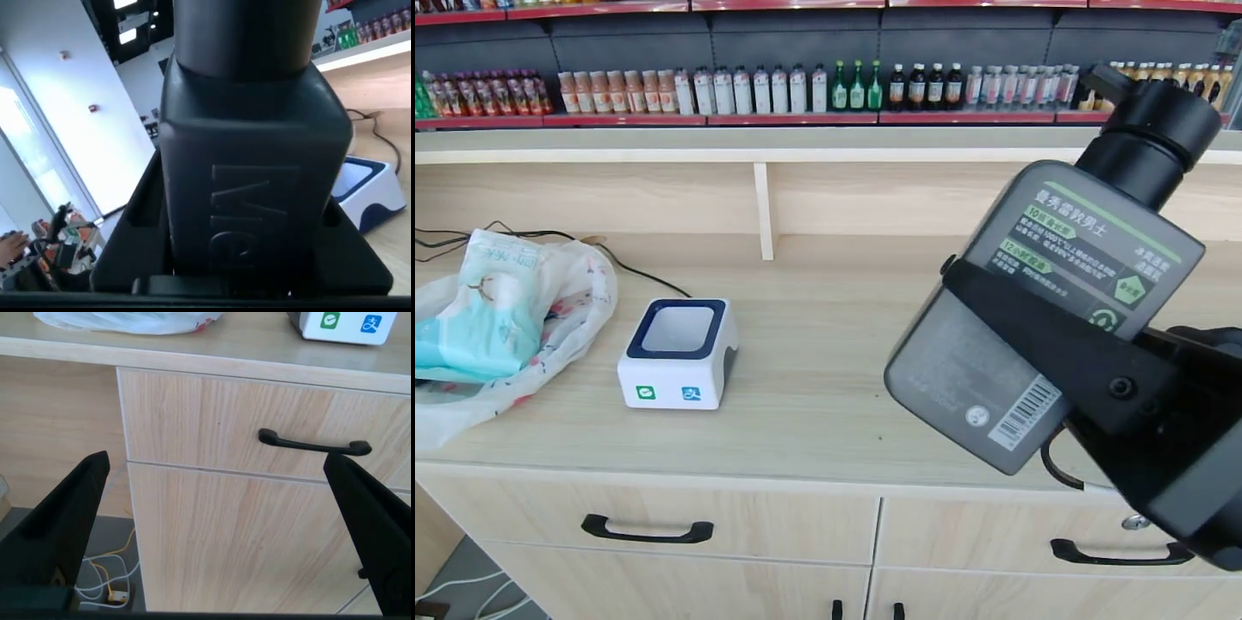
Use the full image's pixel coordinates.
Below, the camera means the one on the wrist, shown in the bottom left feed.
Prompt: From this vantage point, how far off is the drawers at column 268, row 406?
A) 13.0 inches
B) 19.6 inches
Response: A)

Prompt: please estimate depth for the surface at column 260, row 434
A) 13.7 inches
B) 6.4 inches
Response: A)

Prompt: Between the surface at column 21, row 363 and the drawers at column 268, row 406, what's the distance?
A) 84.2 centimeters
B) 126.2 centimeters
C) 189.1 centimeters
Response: A)

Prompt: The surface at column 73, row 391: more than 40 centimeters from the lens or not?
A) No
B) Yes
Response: B)

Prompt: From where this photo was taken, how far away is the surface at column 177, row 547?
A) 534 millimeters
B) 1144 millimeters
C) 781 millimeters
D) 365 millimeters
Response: A)

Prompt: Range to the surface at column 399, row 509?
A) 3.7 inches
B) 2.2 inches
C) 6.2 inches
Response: A)

